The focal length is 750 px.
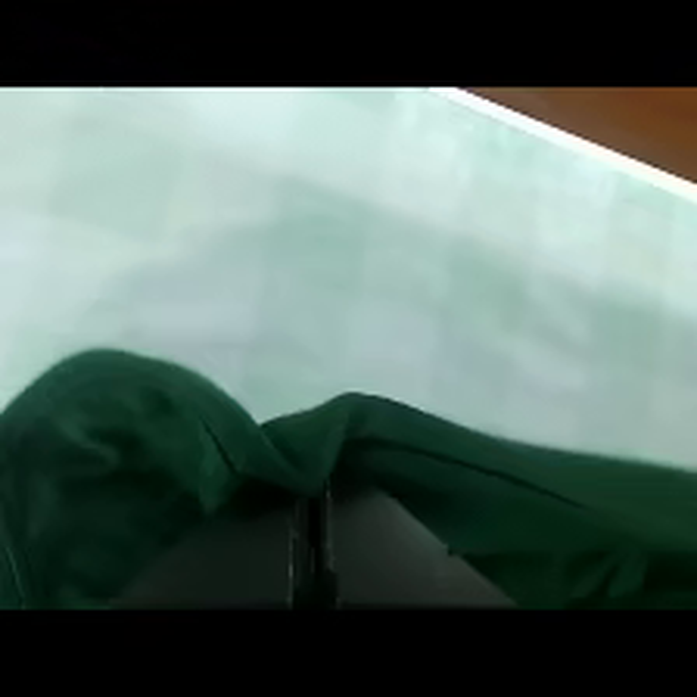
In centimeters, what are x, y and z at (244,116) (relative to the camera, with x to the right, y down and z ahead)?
(-2.9, -8.7, 26.6)

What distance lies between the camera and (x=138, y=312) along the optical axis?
0.25 meters

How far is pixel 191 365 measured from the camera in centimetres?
25.8

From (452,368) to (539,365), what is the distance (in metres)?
0.04

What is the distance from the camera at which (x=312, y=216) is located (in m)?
0.27

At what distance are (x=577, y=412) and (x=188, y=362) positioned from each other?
164 millimetres

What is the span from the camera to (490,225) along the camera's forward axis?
0.981 feet

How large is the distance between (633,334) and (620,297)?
0.02 m

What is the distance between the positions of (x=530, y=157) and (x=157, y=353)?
6.72 inches

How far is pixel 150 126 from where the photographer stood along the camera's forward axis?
0.26 meters

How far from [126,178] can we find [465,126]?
13.4 centimetres

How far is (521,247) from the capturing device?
0.997 feet

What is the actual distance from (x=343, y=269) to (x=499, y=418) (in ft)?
0.29

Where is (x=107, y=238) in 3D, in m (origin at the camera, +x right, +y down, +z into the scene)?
(-0.072, -0.041, 0.249)

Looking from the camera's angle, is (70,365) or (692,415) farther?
(692,415)

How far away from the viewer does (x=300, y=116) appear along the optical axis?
0.896ft

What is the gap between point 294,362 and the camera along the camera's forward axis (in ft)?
0.89

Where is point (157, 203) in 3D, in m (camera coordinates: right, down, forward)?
(-0.057, -0.054, 0.255)

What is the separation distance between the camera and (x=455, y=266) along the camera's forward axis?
29.4 centimetres

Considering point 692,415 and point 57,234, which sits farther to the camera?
point 692,415
